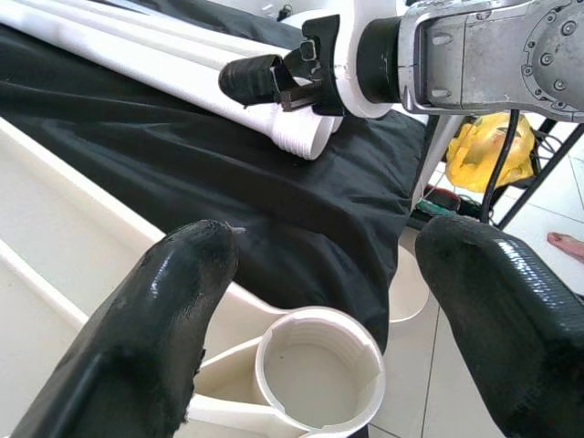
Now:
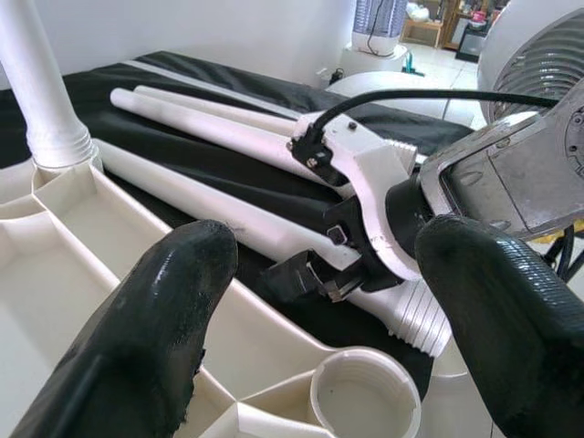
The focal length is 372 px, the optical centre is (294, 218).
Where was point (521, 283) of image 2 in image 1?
on the gripper
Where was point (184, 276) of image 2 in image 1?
on the gripper
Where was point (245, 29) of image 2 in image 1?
out of view
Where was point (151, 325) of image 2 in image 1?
on the gripper
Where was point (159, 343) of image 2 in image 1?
on the gripper
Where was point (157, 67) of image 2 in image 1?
out of view
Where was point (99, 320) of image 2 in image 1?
on the gripper
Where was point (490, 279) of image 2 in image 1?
on the gripper
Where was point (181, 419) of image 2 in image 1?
on the gripper
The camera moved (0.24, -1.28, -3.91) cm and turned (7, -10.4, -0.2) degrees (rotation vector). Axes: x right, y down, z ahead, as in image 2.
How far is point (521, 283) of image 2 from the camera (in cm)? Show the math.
Same point in image 1: it moves with the camera, so can't triangulate
Depth by eye ~ 6.4 cm
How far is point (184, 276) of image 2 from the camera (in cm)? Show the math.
Same point in image 1: it moves with the camera, so can't triangulate
Depth by eye ~ 7.1 cm
